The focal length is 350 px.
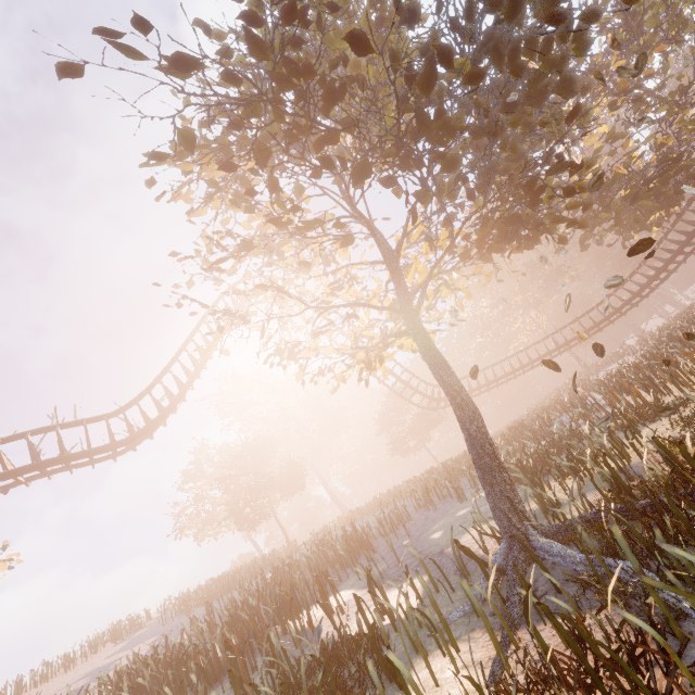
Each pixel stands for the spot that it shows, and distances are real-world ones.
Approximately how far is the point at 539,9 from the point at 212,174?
21.5 feet

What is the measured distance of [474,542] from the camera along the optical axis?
865 centimetres

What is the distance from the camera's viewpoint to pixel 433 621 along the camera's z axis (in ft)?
15.1

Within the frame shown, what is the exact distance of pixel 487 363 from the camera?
79.2m

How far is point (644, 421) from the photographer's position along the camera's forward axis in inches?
435

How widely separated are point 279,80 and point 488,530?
1073 centimetres

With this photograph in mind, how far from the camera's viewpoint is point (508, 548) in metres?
5.93

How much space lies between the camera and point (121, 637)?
2700cm

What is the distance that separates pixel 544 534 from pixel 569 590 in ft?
3.67

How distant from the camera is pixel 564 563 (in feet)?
16.1

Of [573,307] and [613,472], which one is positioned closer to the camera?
[613,472]

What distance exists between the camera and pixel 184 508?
46156 millimetres

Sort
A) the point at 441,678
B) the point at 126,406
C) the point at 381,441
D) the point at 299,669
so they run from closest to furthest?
the point at 441,678 < the point at 299,669 < the point at 126,406 < the point at 381,441

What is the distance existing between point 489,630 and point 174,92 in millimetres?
12105

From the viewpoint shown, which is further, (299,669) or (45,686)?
(45,686)

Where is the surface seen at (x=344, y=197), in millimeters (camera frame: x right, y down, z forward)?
(-85, -4710, 10883)

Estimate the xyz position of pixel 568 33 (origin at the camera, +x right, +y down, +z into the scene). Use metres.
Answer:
(3.73, -5.30, 5.86)

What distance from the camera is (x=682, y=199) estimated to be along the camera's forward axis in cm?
1758

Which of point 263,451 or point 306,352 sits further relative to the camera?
point 263,451

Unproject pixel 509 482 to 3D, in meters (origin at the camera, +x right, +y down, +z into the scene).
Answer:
(2.94, 2.45, 6.30)

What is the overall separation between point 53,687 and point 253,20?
105 ft

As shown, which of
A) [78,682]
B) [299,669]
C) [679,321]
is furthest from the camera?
[679,321]

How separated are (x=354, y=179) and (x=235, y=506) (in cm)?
3656
